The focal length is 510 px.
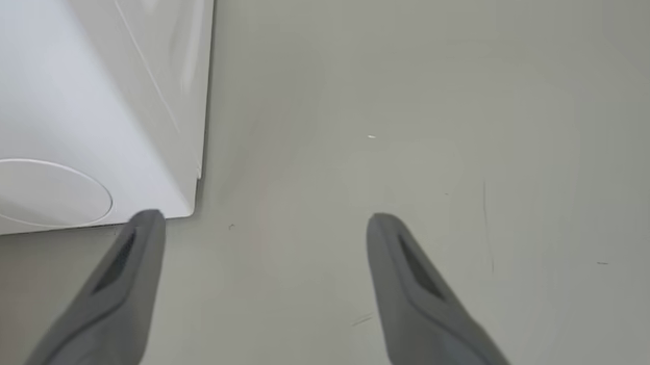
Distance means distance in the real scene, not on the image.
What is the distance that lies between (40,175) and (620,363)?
0.405 metres

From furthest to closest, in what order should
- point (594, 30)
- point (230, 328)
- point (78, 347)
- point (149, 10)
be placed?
1. point (594, 30)
2. point (230, 328)
3. point (149, 10)
4. point (78, 347)

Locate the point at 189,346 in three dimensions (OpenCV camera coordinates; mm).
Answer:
(-101, 123, 383)

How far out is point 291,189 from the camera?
441 millimetres

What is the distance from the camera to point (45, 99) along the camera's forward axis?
276 millimetres

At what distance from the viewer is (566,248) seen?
39.7cm

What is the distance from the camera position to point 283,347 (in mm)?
377

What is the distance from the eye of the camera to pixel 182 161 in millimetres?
394

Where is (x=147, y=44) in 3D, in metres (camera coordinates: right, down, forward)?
(-0.119, -0.094, 0.328)

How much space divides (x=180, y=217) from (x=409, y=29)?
0.292 m

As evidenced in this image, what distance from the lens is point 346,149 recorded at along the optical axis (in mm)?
457

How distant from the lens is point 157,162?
0.345 metres

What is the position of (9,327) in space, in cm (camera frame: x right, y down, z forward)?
(-25.8, 12.1, 39.7)

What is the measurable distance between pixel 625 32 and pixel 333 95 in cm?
26.6

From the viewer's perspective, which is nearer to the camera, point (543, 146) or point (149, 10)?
point (149, 10)

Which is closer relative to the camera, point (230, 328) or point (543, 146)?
point (230, 328)

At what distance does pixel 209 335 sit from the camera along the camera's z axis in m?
0.386

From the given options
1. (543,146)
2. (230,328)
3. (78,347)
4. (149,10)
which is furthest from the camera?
(543,146)

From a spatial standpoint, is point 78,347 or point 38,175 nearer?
point 78,347

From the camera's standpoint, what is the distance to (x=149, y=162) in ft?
1.122

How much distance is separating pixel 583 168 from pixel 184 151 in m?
0.312

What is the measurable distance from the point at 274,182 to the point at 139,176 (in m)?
0.128

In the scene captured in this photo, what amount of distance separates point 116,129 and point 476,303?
0.273 m
